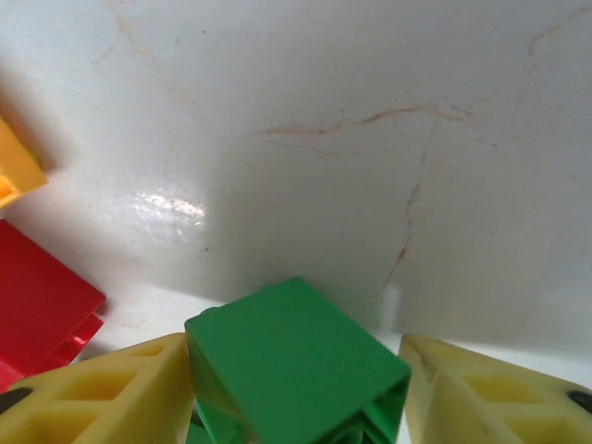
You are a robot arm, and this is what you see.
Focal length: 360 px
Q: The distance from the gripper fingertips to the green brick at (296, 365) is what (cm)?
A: It measures 2.1 cm.
